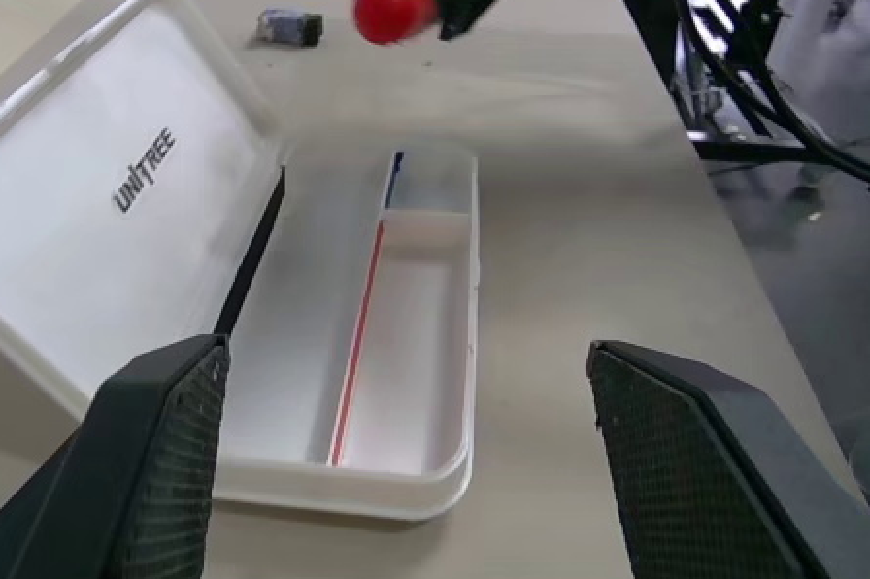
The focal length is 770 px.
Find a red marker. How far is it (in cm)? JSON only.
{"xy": [395, 2], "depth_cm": 22.7}
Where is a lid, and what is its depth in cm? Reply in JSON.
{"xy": [84, 226], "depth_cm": 22.4}
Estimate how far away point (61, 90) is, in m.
0.231
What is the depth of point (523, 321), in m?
0.265
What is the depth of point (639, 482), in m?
0.087
